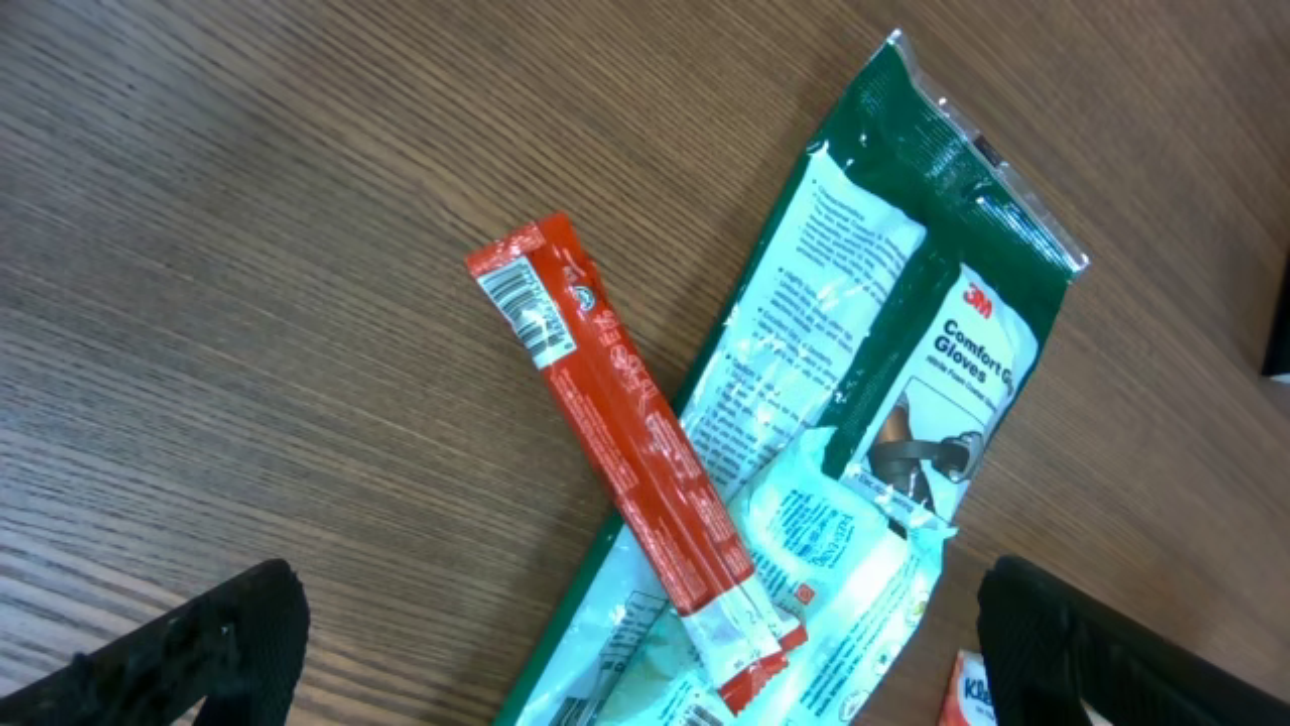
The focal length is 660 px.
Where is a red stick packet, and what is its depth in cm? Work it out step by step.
Location: (535, 273)
Opposite edges: (512, 233), (773, 674)
Size in pixels = sqrt((773 - 512)^2 + (674 - 233)^2) = 512 px
Real size ≈ 15.2 cm
Distance from the camera = focal length * real size / size in pixels = 660 * 15.2 / 512 = 19.6 cm
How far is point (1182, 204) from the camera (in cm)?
30.5
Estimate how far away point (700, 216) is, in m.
0.216
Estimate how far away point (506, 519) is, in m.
0.203
